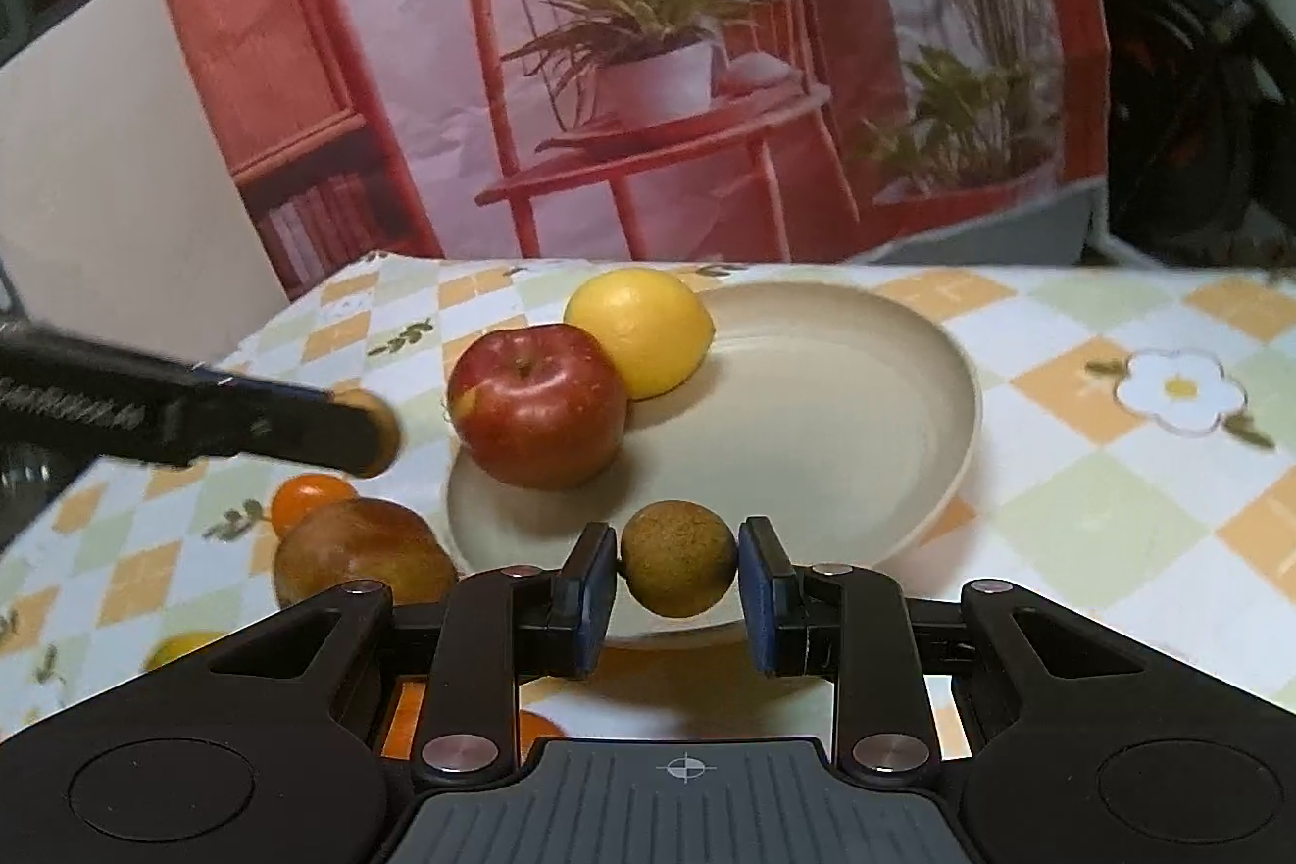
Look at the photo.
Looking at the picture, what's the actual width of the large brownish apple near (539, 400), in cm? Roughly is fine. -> 6cm
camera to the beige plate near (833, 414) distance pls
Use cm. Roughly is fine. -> 28cm
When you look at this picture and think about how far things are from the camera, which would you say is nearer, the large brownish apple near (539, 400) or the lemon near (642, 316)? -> the large brownish apple
